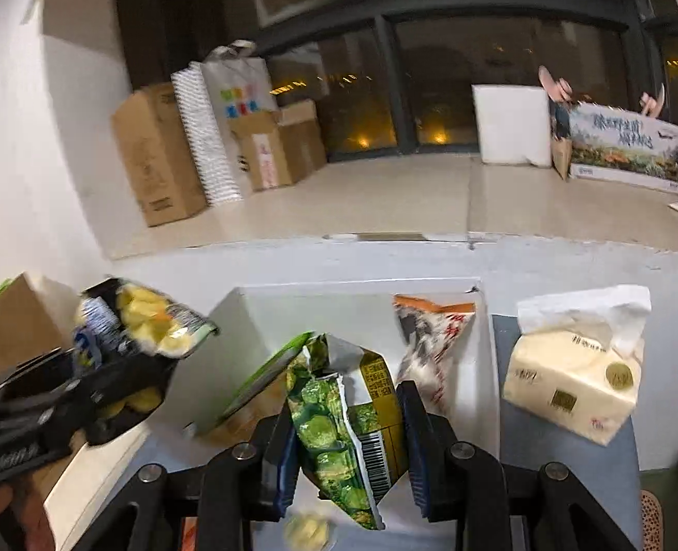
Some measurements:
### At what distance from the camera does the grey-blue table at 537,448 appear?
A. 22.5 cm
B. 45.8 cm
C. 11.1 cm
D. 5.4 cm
A. 22.5 cm

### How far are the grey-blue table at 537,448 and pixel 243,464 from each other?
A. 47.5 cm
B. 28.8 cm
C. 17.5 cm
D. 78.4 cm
B. 28.8 cm

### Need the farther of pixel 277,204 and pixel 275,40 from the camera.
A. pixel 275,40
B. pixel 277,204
A. pixel 275,40

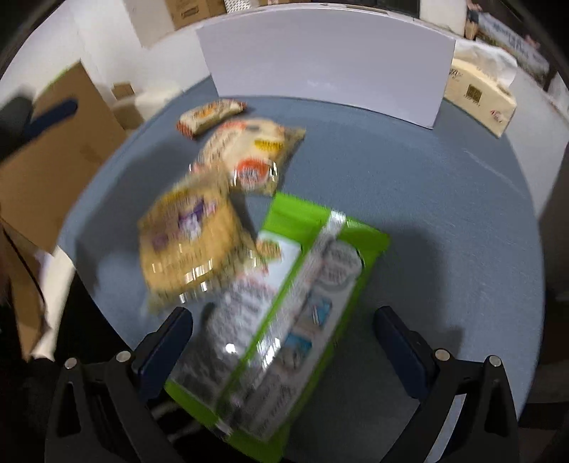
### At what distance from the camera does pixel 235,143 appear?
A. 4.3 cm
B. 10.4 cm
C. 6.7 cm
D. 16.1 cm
D. 16.1 cm

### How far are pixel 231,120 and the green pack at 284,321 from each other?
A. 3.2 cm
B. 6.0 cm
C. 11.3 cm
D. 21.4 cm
D. 21.4 cm

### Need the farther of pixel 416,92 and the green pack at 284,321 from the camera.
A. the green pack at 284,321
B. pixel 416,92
B. pixel 416,92

